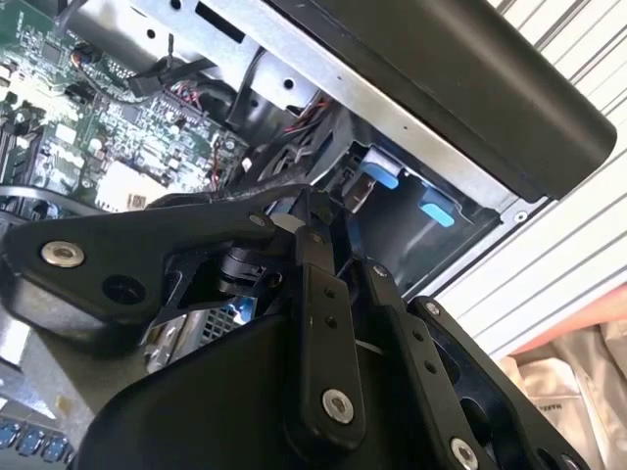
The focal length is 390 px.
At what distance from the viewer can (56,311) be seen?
62 mm

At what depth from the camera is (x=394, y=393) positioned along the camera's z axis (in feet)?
0.265

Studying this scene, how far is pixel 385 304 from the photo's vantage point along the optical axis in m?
0.106

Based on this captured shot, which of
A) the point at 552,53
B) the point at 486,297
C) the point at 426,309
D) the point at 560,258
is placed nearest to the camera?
the point at 426,309

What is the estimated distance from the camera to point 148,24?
0.261 metres

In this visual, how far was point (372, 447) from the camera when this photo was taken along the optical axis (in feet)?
0.219

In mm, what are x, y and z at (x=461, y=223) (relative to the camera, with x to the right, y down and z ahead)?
(69, -5, 179)

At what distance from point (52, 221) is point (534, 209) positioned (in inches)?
6.14

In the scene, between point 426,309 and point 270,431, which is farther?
point 426,309

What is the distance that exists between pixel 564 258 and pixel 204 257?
1.283ft

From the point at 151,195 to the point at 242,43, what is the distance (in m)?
0.176

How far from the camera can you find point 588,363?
62.8 cm

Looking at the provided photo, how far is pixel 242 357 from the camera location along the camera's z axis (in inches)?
2.86

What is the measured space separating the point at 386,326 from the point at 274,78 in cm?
14.4

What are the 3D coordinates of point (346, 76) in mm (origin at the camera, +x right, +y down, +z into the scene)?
(11, -50, 124)

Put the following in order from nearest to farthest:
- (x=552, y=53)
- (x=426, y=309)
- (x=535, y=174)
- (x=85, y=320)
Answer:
(x=85, y=320), (x=426, y=309), (x=535, y=174), (x=552, y=53)

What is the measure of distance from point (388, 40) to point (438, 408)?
0.102 meters

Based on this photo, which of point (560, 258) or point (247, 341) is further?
point (560, 258)

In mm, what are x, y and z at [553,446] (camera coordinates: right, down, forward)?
(51, 45, 81)

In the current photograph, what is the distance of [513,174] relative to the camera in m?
0.141

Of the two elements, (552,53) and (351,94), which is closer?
(351,94)

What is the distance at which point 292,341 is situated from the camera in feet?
0.256
